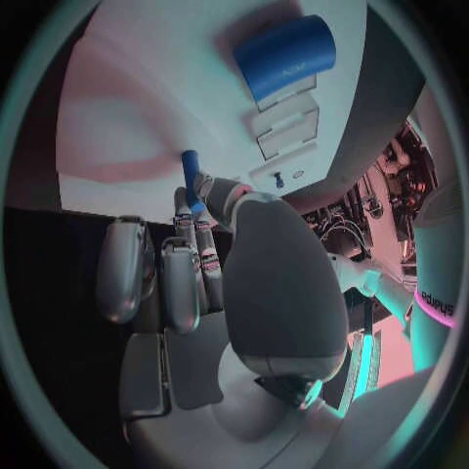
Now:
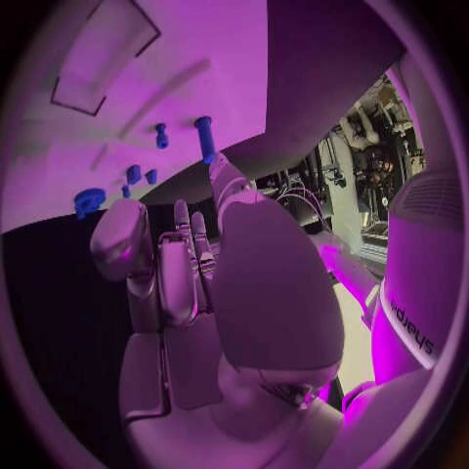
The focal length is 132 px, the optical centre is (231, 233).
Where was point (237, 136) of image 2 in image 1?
[309, 182]
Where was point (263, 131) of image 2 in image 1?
[322, 178]
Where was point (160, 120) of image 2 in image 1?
[279, 170]
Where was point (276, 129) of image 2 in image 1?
[332, 175]
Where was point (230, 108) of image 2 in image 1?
[313, 166]
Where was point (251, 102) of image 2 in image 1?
[325, 161]
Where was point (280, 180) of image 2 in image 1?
[320, 215]
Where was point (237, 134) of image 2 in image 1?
[309, 180]
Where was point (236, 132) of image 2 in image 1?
[310, 179]
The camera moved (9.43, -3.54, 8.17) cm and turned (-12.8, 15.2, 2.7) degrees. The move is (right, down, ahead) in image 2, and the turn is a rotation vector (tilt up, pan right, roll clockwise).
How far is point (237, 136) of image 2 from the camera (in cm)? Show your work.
In image 1: (309, 182)
Lens distortion: too large to triangulate
Estimated depth ~ 20.3 cm
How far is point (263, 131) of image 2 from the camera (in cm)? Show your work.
In image 1: (322, 178)
Lens distortion: too large to triangulate
Estimated depth ~ 21.0 cm
